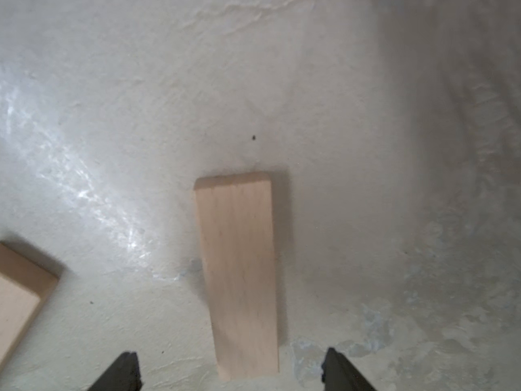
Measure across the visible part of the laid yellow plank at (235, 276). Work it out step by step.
True span ≈ 2.9 cm
Opposite edges: (205, 280), (274, 272)
Span in the image = √((274 - 205)² + (280 - 272)²) = 69 px
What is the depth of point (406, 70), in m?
0.101
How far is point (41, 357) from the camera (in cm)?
14.1
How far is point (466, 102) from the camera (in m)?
0.106
